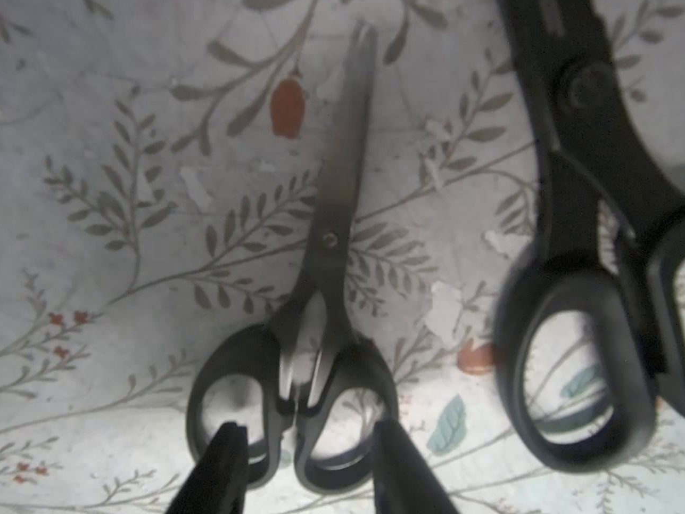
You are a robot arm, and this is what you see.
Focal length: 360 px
The along-axis distance from the fingertips to the dark-blue-handled scissors seen at (594,160) works out to 7 mm.
In my own camera frame, to point at the dark-blue-handled scissors seen at (594,160) I have to go up.
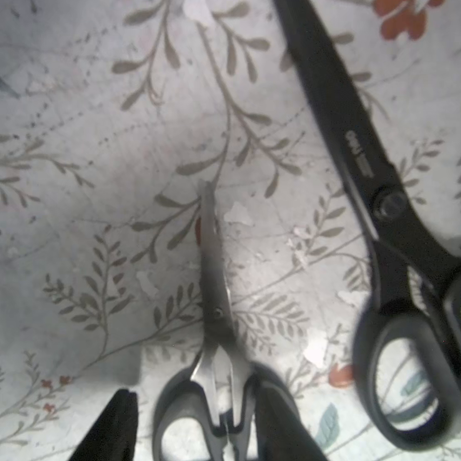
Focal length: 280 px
The along-axis distance from the fingertips to the dark-blue-handled scissors seen at (402,245) works out to 16 mm.
In my own camera frame, to point at the dark-blue-handled scissors seen at (402,245) I have to go up.
